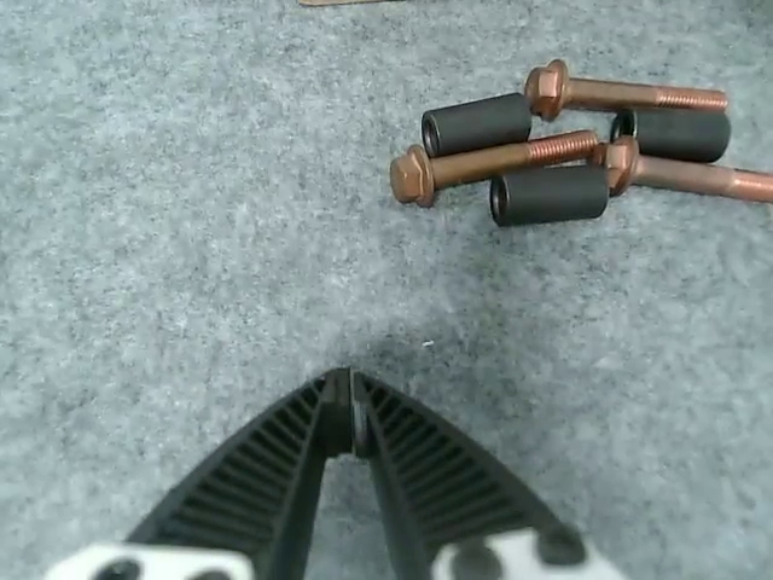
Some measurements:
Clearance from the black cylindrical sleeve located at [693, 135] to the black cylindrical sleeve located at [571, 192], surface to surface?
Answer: ~2 centimeters
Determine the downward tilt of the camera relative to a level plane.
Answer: ~67 deg
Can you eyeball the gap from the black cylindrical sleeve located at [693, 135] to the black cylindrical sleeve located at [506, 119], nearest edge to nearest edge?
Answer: ~3 centimeters
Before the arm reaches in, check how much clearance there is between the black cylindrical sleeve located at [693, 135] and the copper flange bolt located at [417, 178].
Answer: ~1 centimeter
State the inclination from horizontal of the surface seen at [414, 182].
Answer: ~36 deg
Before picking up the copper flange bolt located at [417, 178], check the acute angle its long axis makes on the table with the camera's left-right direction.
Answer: ~22 deg
